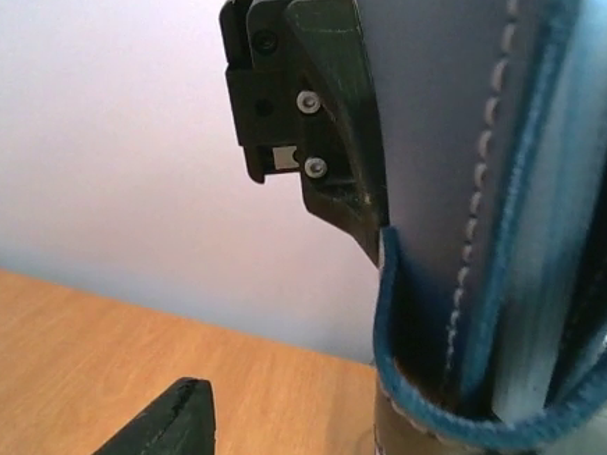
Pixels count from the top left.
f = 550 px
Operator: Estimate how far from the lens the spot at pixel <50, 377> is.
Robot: About 0.671 m.
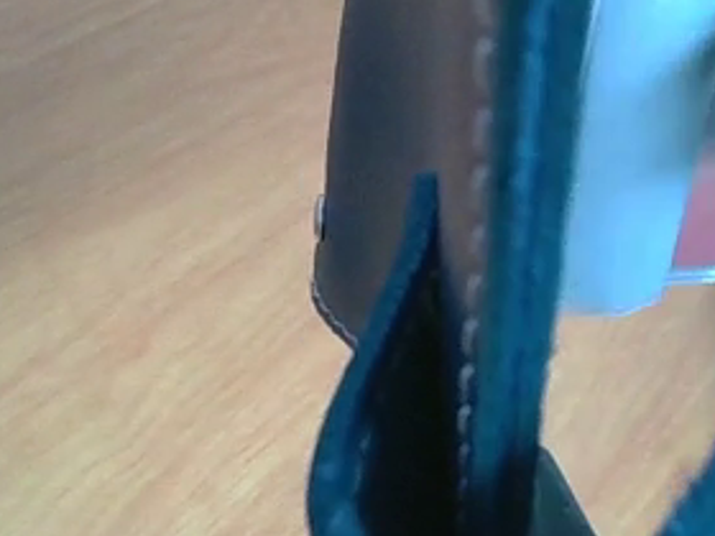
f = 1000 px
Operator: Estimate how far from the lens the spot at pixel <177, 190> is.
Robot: About 0.477 m.
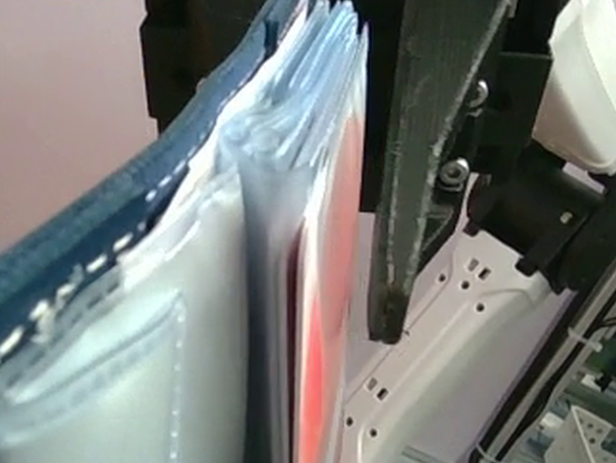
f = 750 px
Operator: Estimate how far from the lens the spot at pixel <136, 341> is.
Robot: About 0.070 m.
